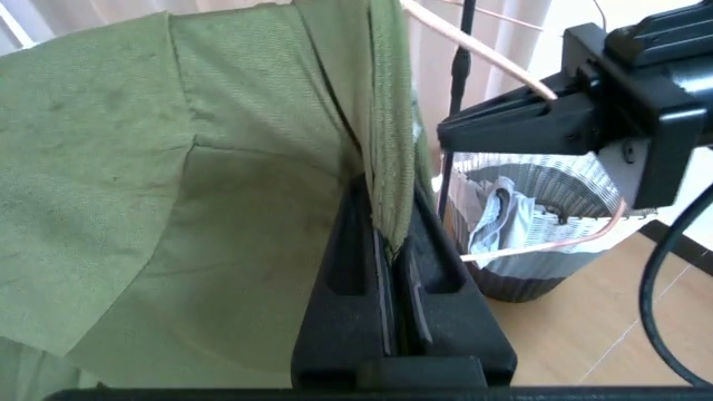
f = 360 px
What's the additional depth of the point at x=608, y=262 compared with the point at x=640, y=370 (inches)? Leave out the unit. 9.0
